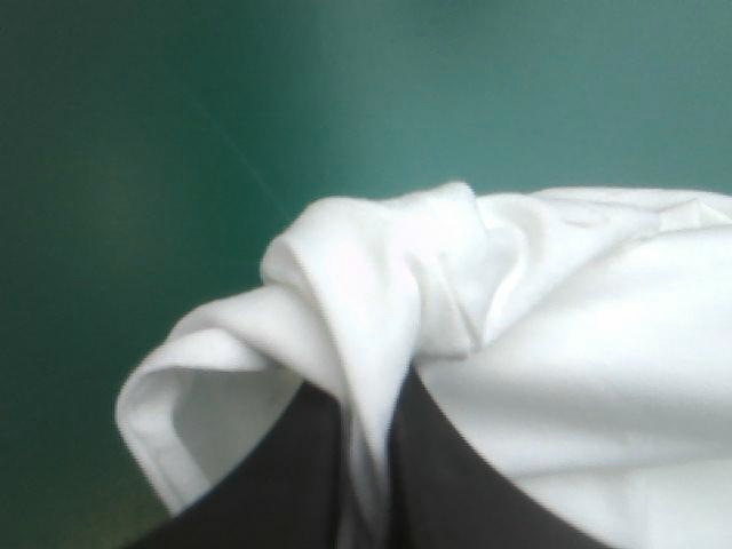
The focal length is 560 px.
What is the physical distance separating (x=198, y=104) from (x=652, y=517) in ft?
0.687

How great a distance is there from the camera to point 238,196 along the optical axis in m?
0.213

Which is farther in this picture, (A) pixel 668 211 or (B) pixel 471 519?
(A) pixel 668 211

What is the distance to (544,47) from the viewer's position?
22.2 centimetres

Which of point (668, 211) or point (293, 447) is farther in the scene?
point (668, 211)

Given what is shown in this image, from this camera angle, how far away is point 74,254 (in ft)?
0.689

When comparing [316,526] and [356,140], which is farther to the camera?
[356,140]

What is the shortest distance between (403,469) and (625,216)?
14.5cm

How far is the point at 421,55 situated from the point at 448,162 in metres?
0.049

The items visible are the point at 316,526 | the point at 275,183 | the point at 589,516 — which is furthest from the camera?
the point at 275,183

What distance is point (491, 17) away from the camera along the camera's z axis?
0.752 ft

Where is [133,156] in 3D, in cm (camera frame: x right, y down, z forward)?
(-8.9, -3.5, 22.2)

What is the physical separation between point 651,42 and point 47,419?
25.6 centimetres

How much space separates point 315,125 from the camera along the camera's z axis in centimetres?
22.0

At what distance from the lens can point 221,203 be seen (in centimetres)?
21.2

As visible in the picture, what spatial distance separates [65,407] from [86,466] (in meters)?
0.021

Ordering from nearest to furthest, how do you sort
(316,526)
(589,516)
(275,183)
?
(316,526) → (589,516) → (275,183)

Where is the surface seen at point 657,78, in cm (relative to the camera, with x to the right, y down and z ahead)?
(11.0, -6.3, 21.4)

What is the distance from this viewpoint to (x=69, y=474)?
0.604 feet

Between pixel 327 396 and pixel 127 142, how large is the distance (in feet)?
0.553

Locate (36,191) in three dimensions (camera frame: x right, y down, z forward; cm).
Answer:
(-12.6, -2.1, 22.0)

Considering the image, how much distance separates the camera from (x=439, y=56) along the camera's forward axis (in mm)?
225

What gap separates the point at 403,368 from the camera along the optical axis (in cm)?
10.1
